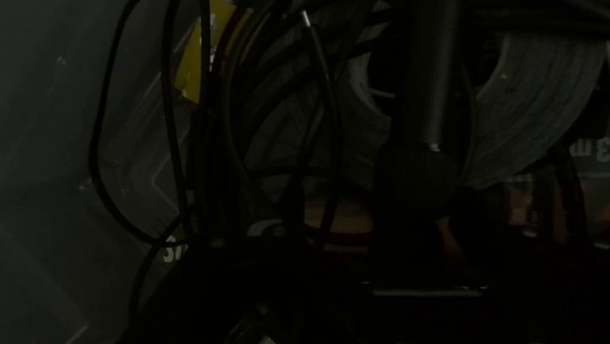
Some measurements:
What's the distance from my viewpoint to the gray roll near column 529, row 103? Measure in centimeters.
17.1 cm
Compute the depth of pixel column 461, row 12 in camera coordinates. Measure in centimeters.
15.3 cm
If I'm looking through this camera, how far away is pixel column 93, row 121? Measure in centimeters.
26.8 cm
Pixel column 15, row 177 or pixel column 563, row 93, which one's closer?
Pixel column 563, row 93
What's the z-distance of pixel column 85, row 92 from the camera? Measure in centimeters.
24.5 cm
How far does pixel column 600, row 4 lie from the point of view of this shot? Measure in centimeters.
15.5 cm
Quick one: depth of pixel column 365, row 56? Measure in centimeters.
21.0 cm
